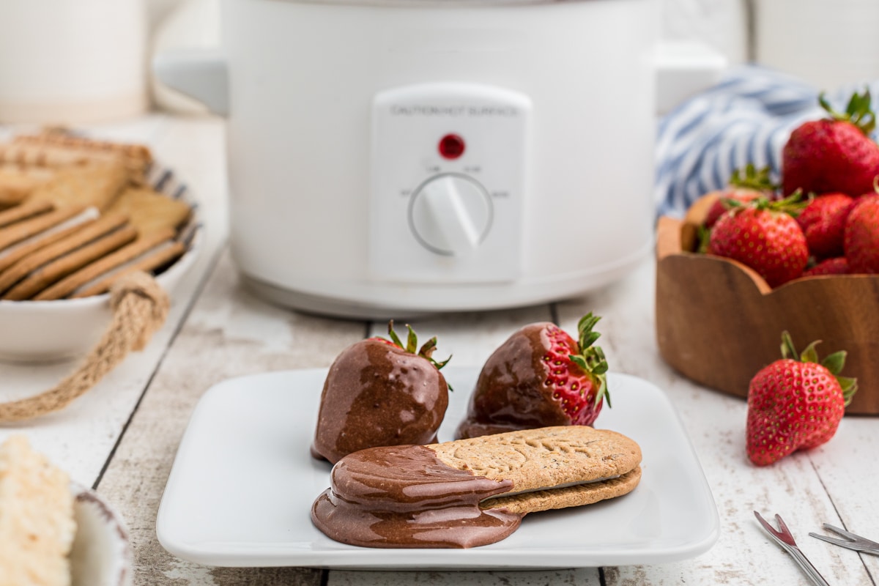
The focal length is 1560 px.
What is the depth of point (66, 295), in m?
0.568
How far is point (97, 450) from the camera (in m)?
0.527
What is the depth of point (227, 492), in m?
0.463
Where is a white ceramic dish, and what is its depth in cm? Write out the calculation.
Position in the image: (280, 485)
Opposite edges: (170, 476), (710, 498)
Size in pixels = √((710 - 170)² + (498 - 476)²) = 540 px
True size ≈ 15.8 cm
Depth = focal length · true size / size in pixels = 1560 · 15.8 / 540 = 45.6 cm
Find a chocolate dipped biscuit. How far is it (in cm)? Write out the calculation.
Position in the image: (472, 486)
Opposite edges: (311, 515), (638, 457)
Size in pixels = √((638 - 311)² + (515 - 457)²) = 332 px
True size ≈ 9.3 cm
Depth = focal length · true size / size in pixels = 1560 · 9.3 / 332 = 43.7 cm
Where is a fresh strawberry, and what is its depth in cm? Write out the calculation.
Position in the image: (540, 380)
Opposite edges: (458, 426), (603, 352)
Size in pixels = √((603 - 458)² + (426 - 352)²) = 163 px
True size ≈ 5.0 cm
Depth = focal length · true size / size in pixels = 1560 · 5.0 / 163 = 47.9 cm
